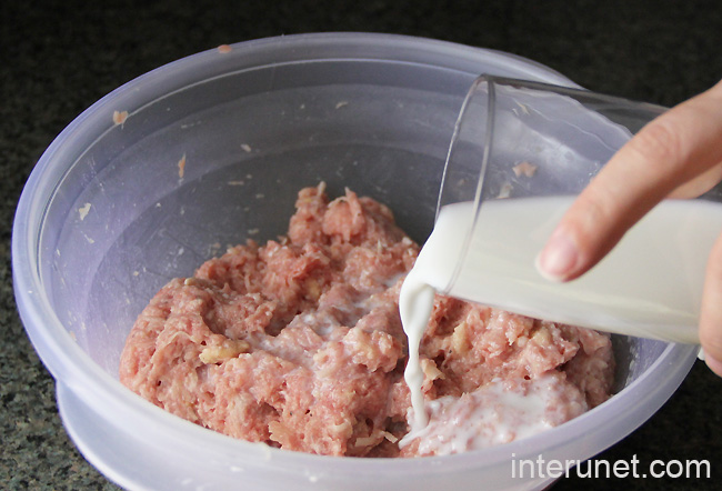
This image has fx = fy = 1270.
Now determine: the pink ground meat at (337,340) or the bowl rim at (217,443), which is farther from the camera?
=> The pink ground meat
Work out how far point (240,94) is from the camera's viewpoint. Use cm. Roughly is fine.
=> 53 cm
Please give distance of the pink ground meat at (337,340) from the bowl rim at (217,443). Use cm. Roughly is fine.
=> 10 cm
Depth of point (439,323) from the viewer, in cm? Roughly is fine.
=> 48 cm
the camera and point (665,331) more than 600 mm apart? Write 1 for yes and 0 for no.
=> 0
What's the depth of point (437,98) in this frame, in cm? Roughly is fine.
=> 54 cm
